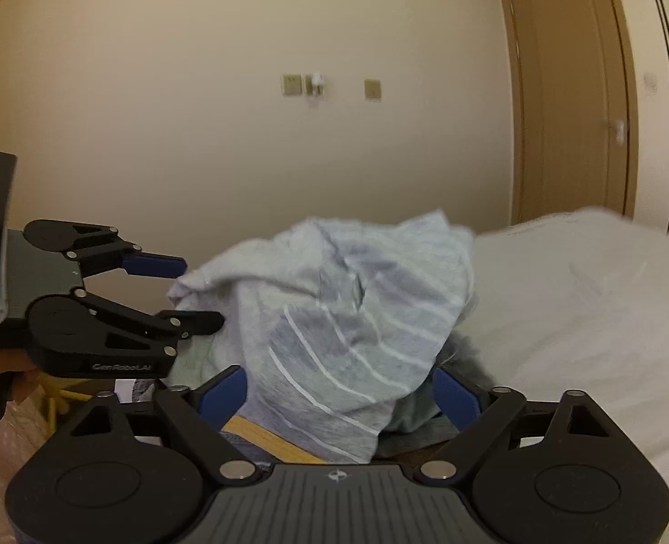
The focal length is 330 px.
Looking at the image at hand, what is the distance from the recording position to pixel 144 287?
1197 millimetres

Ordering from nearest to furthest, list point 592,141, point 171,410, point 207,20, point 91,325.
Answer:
point 171,410 → point 91,325 → point 207,20 → point 592,141

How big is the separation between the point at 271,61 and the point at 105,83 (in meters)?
0.644

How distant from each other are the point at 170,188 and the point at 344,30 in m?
0.970

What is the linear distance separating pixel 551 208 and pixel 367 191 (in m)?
1.115

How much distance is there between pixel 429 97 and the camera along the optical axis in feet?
4.639

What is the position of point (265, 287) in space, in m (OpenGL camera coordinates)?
(-0.041, -0.009, -0.198)

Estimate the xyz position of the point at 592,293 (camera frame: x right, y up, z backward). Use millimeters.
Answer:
(341, -22, -346)

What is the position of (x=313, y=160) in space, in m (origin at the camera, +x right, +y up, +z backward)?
(-0.083, 0.452, -1.309)

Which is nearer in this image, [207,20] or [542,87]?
[207,20]

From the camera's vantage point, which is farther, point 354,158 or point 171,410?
point 354,158

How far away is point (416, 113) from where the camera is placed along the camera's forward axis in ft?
4.648

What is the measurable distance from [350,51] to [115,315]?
143.5cm

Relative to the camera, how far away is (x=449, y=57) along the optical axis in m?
1.387

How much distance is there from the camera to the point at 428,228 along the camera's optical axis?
0.249m

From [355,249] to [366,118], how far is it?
1302 mm

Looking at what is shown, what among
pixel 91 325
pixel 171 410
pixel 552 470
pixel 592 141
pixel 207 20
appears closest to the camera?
pixel 552 470

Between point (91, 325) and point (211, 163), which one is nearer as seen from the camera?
point (91, 325)

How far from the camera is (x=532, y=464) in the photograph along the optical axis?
0.163ft

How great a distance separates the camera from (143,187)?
107.1cm

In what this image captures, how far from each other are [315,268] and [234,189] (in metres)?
1.134

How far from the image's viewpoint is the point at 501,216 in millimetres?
1810

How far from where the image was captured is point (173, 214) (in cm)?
115.3
